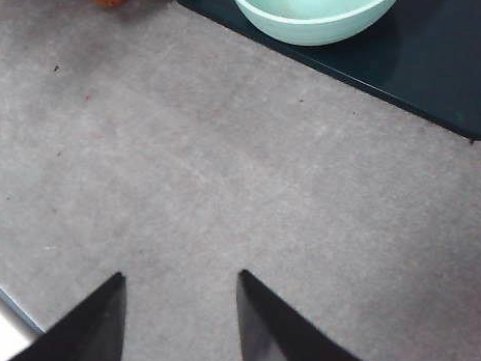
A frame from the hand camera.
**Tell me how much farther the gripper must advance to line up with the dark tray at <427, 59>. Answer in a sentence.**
The approach-axis offset between the TCP and the dark tray at <427, 59> is 199 millimetres.

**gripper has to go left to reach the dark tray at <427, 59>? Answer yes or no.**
no

